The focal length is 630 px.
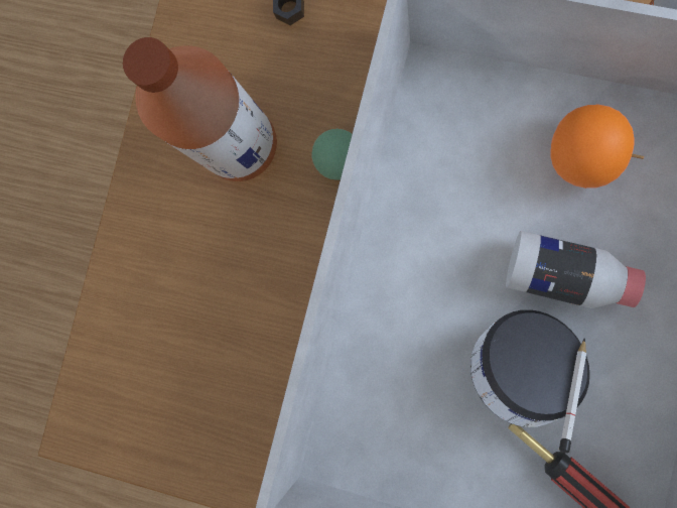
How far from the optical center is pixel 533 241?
1.591 feet

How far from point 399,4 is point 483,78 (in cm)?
12.5

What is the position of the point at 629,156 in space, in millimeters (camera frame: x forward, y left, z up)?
(473, -219, 73)

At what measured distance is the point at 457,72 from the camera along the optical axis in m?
0.548

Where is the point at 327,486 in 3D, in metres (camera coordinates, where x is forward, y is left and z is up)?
(0.529, 0.009, -0.193)

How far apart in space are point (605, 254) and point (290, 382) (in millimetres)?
257

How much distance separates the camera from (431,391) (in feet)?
1.725

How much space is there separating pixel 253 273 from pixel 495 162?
0.230 metres

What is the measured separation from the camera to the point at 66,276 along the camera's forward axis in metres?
1.523

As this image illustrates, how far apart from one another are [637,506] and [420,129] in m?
0.352

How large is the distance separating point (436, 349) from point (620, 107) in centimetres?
25.4

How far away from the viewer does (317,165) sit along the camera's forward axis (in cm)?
52.8

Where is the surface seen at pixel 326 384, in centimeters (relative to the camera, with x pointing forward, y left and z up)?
(53.9, 1.0, -11.1)

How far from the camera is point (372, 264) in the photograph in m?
0.543

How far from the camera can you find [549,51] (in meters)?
0.504

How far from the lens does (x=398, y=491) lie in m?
0.522

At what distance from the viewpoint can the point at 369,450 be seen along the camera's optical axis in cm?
52.9

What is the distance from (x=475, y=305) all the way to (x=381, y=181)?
0.132m
